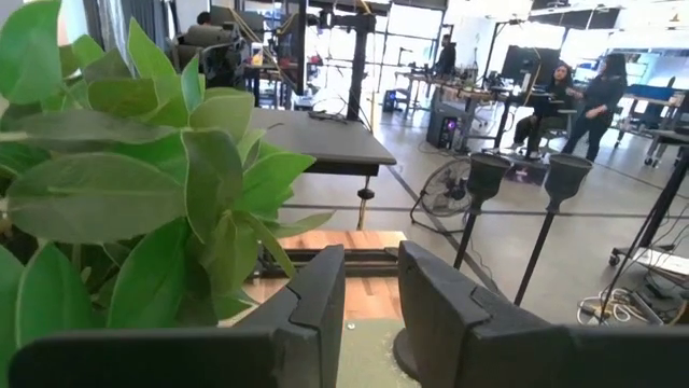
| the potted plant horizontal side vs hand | left |
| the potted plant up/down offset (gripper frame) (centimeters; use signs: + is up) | +3.2 |
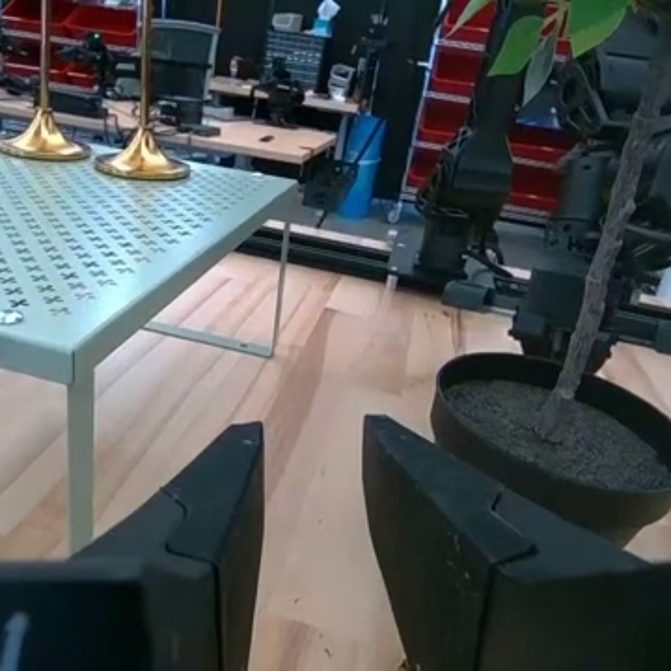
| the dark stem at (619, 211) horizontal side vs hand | right |
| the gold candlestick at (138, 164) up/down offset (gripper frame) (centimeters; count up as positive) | +2.8 |
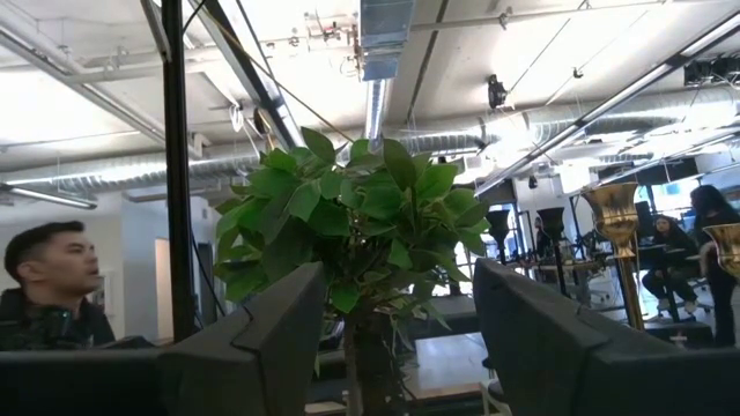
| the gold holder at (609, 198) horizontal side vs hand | right |
